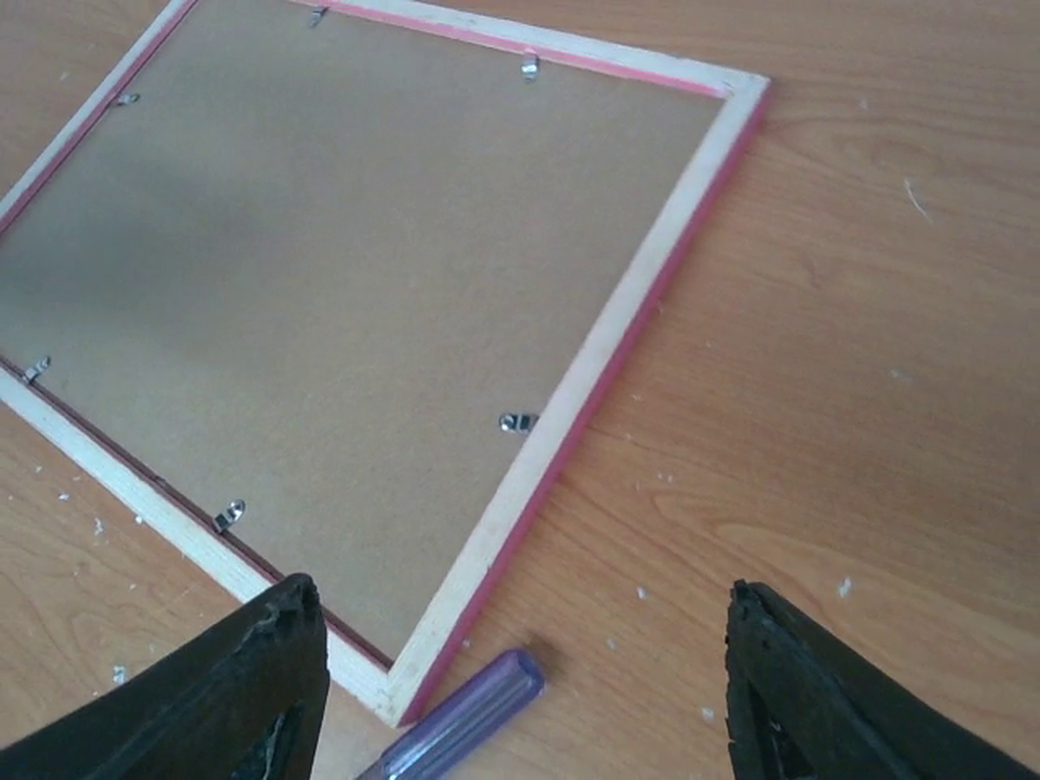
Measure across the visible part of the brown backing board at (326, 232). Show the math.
True size ≈ 30.6 cm
Endpoints: (176, 485), (441, 39)
Size in pixels = √((441 - 176)² + (485 - 39)²) = 519 px
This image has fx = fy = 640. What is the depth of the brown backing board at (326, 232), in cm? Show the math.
Depth = focal length × true size / size in pixels = 640 × 30.6 / 519 = 37.7 cm
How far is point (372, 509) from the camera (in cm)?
29.2
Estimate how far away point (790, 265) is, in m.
0.28
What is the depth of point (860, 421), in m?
0.25
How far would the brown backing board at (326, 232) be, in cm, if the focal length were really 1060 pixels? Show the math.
Depth = focal length × true size / size in pixels = 1060 × 30.6 / 519 = 62.5 cm
